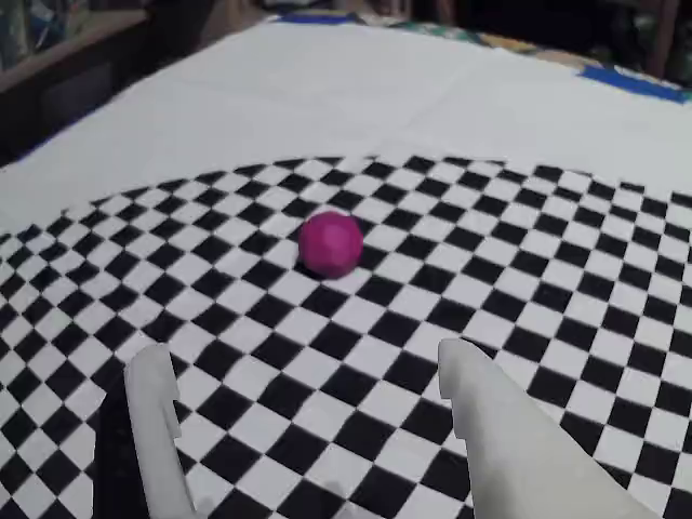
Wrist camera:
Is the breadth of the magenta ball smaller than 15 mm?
no
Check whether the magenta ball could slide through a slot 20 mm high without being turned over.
no
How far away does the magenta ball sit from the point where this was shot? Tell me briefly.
The z-distance from the camera to the magenta ball is 297 mm.
